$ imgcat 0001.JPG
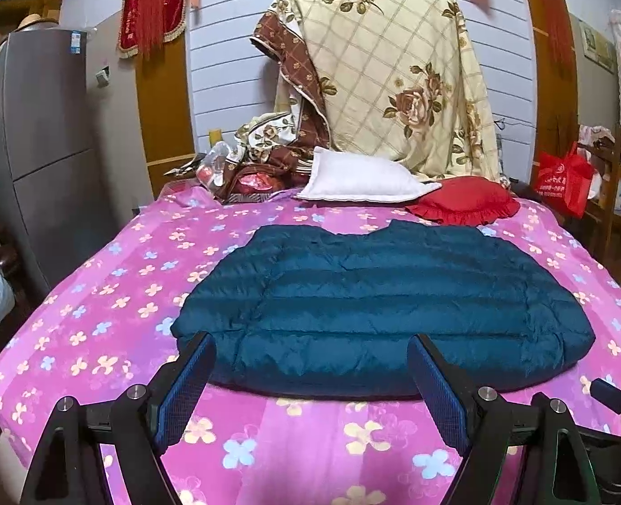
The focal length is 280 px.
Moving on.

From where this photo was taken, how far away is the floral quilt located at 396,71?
Somewhere near 914 mm.

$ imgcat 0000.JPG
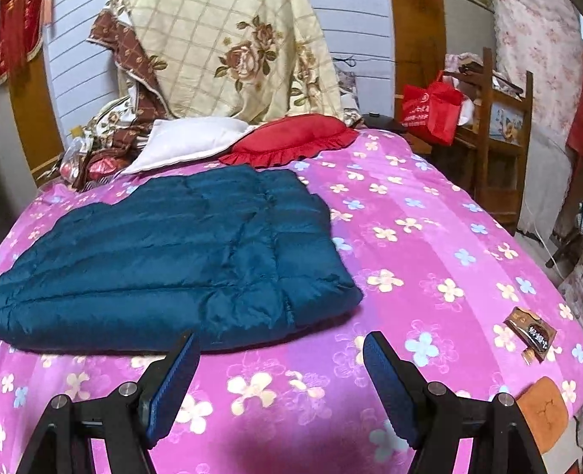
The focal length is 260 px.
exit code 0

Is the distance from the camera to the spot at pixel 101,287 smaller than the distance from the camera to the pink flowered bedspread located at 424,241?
Yes.

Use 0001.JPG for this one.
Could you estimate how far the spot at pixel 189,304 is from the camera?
Maybe 294 mm.

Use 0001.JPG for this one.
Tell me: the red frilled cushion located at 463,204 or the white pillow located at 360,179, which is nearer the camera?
The red frilled cushion, I think.

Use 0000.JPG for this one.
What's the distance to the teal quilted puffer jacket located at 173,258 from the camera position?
I'd estimate 245 mm.

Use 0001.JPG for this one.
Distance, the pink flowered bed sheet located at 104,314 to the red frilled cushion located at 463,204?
It comes to 918 mm.

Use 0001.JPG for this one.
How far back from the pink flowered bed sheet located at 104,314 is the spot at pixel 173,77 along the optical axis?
About 671 mm.

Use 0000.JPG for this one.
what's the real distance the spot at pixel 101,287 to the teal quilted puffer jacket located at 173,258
That's roughly 88 mm.

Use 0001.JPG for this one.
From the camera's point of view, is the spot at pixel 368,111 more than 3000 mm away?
No.

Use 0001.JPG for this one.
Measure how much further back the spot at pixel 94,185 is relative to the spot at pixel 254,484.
Approximately 991 mm.

